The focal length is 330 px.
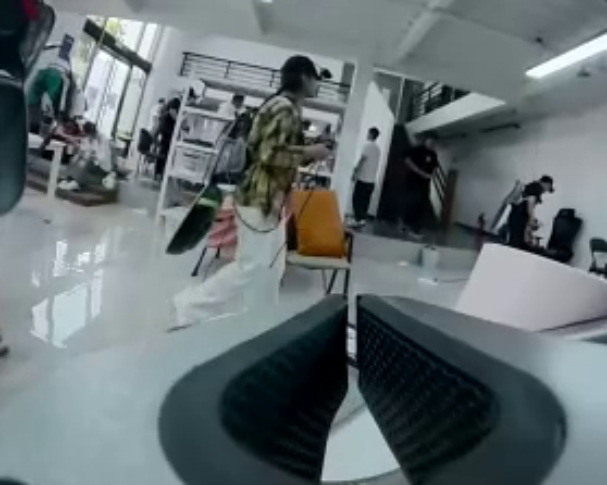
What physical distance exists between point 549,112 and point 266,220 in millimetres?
5371

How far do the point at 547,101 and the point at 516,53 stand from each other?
1522mm

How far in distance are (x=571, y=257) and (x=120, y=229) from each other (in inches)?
232.09

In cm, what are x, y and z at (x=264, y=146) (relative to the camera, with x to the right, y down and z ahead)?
(-19.0, -43.6, 149.1)

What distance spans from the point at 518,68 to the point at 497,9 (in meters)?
1.492

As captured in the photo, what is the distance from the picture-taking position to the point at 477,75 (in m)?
3.811

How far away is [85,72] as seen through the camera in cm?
453.0

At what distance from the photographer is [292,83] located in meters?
1.518

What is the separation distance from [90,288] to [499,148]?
614.9 centimetres

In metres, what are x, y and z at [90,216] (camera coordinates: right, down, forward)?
(-2.366, -0.166, 3.456)

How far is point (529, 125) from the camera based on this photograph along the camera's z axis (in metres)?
4.611

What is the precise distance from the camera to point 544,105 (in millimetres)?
4050

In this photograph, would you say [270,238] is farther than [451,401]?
Yes

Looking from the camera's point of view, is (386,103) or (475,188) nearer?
(386,103)

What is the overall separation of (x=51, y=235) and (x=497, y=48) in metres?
5.032

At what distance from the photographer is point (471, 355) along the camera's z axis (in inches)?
3.32

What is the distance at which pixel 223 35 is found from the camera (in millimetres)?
3764

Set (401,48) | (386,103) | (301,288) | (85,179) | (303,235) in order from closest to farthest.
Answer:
(303,235)
(301,288)
(401,48)
(85,179)
(386,103)

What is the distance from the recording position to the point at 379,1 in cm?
262.6

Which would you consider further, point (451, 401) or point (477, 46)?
point (477, 46)

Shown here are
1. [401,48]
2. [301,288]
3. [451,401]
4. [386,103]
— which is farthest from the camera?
[386,103]

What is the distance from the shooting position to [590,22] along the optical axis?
6.172ft

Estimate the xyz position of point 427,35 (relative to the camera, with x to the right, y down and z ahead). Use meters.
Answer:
(1.446, -2.369, 3.131)
